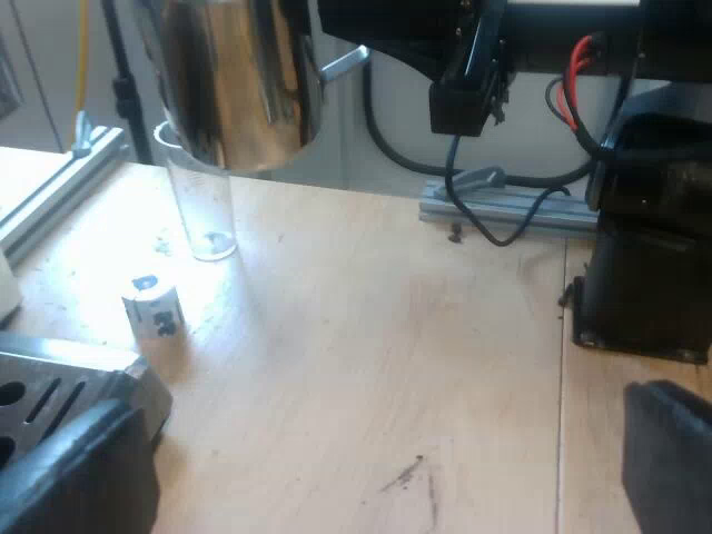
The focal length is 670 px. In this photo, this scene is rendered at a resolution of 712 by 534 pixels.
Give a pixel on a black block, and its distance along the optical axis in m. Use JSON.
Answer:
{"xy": [645, 256], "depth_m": 0.443}

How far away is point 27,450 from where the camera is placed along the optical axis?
1.201 feet

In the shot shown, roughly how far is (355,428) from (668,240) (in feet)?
0.769

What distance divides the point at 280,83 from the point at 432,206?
330 mm

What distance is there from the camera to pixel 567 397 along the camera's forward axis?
1.532ft

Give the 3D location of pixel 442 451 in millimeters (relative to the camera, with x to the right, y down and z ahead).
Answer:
(49, 107, 433)

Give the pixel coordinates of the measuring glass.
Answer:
[203,206]

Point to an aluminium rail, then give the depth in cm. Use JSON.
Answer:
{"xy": [501, 200], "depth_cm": 62.8}

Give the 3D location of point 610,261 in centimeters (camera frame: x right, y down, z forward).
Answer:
(16.7, -1.5, 46.3)

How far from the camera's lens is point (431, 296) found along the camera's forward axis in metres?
0.549

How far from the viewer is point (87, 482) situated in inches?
3.86

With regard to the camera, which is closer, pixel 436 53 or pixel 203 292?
pixel 436 53

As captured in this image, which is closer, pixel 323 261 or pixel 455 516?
pixel 455 516

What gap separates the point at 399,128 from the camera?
4.505 ft

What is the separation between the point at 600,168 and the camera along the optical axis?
0.418m

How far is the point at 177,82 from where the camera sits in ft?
1.029

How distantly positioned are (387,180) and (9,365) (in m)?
1.077

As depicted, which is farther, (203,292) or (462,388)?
(203,292)

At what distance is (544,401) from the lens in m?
0.465

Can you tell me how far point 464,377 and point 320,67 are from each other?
24.6cm
